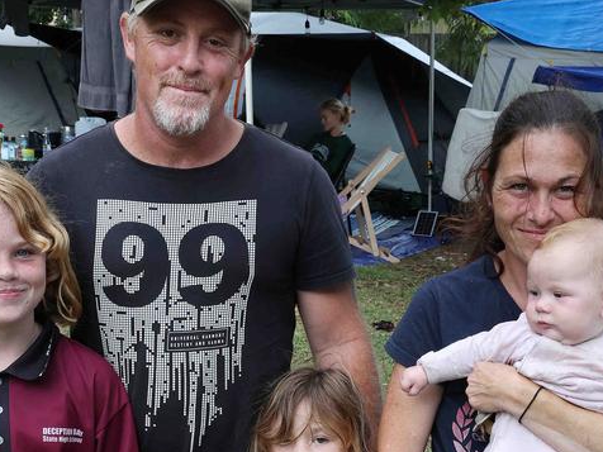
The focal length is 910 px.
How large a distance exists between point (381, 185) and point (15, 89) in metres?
4.92

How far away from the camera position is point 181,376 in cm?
205

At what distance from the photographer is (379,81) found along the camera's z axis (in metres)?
12.1

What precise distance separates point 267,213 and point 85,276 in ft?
1.43

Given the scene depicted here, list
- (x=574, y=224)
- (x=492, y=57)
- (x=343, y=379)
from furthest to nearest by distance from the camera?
1. (x=492, y=57)
2. (x=343, y=379)
3. (x=574, y=224)

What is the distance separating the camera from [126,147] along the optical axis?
2.07 m

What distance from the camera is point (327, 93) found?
12.3 metres

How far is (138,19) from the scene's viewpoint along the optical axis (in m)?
2.03

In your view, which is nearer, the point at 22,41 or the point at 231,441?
the point at 231,441

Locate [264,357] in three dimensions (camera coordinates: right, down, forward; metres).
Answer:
(-0.09, 0.31, 2.11)

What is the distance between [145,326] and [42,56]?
35.8ft

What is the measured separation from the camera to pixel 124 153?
6.75 feet

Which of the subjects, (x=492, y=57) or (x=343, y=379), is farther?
(x=492, y=57)

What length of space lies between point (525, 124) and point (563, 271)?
33cm

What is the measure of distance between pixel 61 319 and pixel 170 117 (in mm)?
522

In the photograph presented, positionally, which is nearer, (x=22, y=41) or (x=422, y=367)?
(x=422, y=367)

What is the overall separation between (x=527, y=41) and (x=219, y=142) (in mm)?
8343

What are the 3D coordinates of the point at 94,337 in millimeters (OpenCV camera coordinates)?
(-476, 256, 2085)

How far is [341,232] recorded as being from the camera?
2.21m

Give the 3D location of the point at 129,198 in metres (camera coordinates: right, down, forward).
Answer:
(-0.38, -0.06, 2.02)

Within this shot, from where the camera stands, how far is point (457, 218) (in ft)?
7.31

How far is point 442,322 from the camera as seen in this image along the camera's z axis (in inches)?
75.5

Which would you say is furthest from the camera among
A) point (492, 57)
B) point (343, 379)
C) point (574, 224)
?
point (492, 57)
